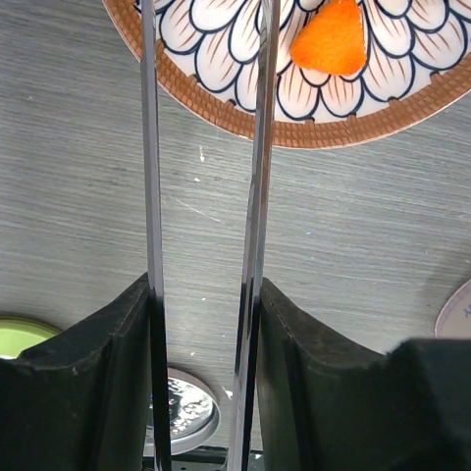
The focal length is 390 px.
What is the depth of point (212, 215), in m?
0.26
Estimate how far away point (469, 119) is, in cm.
22.6
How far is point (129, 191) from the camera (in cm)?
24.7
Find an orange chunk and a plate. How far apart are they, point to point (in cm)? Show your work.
Orange chunk: pixel (332, 39), depth ≈ 17.6 cm
Plate: pixel (327, 137), depth ≈ 19.2 cm
Offset in the image plane ≈ 4.1 cm
Depth offset = 19.2 − 17.6 = 1.6 cm
Straight-line distance = √(offset in the image plane² + depth offset²) = √(4.1² + 1.6²) = 4.4 cm
